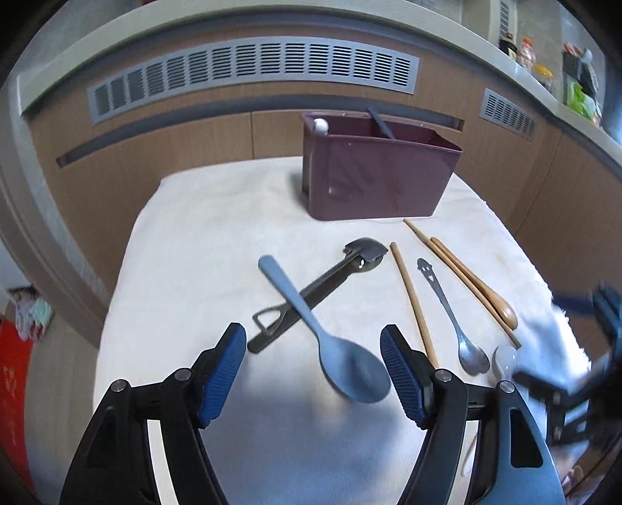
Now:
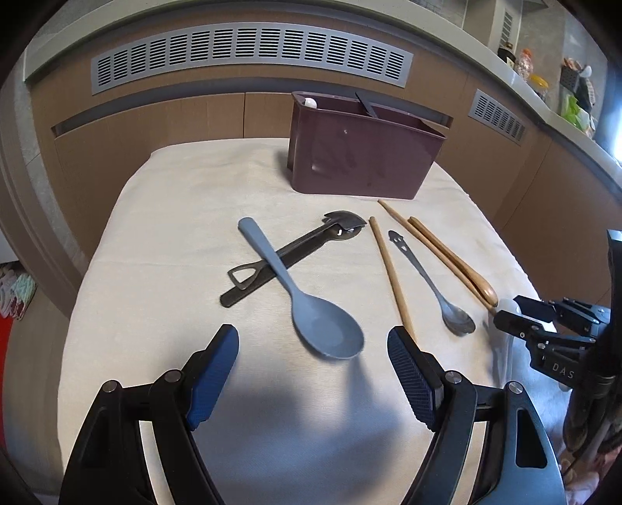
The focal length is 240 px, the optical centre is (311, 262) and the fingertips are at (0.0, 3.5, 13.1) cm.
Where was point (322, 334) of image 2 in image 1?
[349, 377]
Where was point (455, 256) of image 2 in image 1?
[474, 277]
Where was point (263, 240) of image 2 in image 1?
[285, 280]
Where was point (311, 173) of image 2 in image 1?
[328, 197]
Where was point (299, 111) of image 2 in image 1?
[310, 135]
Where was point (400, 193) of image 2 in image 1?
[420, 210]
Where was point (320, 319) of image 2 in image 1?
[347, 362]
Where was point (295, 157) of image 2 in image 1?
[310, 182]
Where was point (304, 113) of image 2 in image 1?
[317, 138]
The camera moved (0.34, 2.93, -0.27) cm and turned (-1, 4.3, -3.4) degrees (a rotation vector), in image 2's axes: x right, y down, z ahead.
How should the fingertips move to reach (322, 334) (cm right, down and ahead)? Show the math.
In image 1: (349, 377)
Lens distortion: too large to triangulate
Depth by eye ≈ 16.0 cm
Right of the camera = (x - centre x) · depth / focal length = (322 - 311) · 16.0 / 240 = 0.7 cm
Down from the camera = (y - centre y) · depth / focal length = (334 - 262) · 16.0 / 240 = 4.8 cm
From the fingertips = (right, down, depth) - fingertips = (0.7, 4.8, 16.0) - (0.0, 3.5, 13.1) = (0.7, 1.3, 2.9) cm
Would closing now pinch that exact spot? no
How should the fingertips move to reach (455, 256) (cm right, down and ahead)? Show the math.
In image 1: (474, 277)
Lens distortion: too large to triangulate
Depth by eye ≈ 23.2 cm
Right of the camera ≈ 15.9 cm
Down from the camera ≈ -0.7 cm
From the fingertips = (right, down, depth) - fingertips = (15.9, -0.7, 23.2) - (0.0, 3.5, 13.1) = (15.9, -4.2, 10.1) cm
Would closing now pinch that exact spot? no
